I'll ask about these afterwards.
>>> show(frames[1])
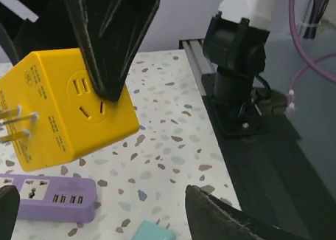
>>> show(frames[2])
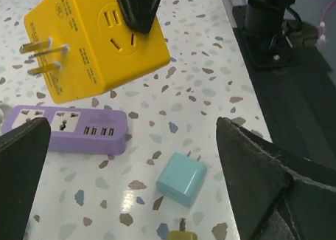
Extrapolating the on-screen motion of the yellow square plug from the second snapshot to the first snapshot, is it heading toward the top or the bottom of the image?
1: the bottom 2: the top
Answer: 1
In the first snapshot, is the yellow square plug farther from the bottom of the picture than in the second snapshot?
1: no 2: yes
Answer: 1
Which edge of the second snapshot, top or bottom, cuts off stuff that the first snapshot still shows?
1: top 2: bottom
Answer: 1
